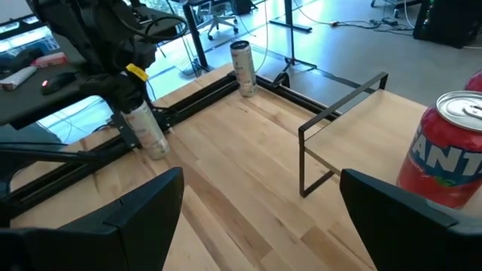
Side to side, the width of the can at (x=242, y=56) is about 0.05m.
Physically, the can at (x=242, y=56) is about 0.16m in length.
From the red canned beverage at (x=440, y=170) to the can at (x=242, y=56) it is 0.54m.
